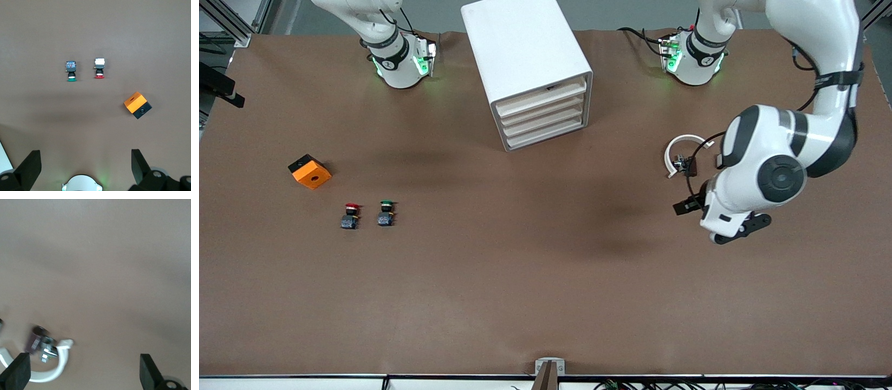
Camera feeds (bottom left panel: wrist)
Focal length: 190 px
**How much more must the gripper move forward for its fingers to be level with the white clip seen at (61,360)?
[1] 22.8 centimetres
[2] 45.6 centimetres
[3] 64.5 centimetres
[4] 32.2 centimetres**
1

